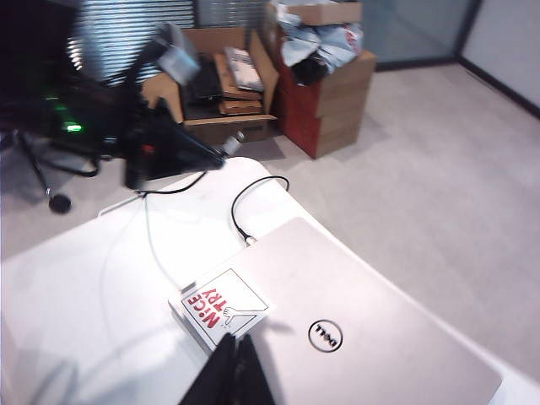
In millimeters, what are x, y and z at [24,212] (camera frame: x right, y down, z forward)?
(-991, 44, 1528)

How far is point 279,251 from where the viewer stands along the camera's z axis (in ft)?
1.75

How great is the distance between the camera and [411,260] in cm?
142.2

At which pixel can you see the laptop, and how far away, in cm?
[363,329], 45.4 cm

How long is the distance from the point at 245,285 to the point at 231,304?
0.03 meters

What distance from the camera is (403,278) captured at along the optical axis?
1362mm

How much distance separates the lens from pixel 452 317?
4.114 feet

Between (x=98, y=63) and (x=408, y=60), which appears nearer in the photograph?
(x=98, y=63)

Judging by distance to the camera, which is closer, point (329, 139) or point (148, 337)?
point (148, 337)

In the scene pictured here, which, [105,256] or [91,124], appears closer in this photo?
[91,124]

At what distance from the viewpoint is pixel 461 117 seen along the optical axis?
7.245 ft

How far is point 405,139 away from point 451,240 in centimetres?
70.0

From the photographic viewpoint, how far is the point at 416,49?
263.6 cm

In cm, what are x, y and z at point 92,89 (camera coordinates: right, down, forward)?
(-14.8, -9.1, 31.4)

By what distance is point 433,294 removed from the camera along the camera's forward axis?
1.31 metres

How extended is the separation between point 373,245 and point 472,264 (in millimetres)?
357

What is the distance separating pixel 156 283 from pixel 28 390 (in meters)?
0.17

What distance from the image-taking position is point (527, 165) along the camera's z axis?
74.33 inches
